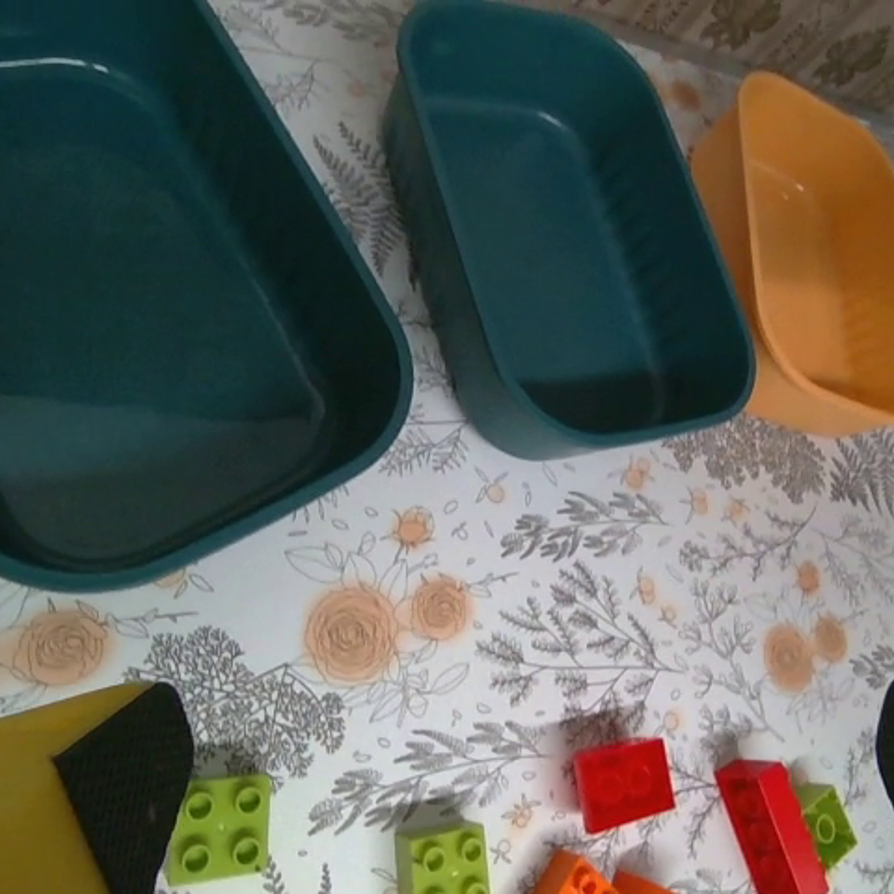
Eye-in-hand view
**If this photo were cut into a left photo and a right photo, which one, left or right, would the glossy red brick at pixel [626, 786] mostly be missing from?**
left

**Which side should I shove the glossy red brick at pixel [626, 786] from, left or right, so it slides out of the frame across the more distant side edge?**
right

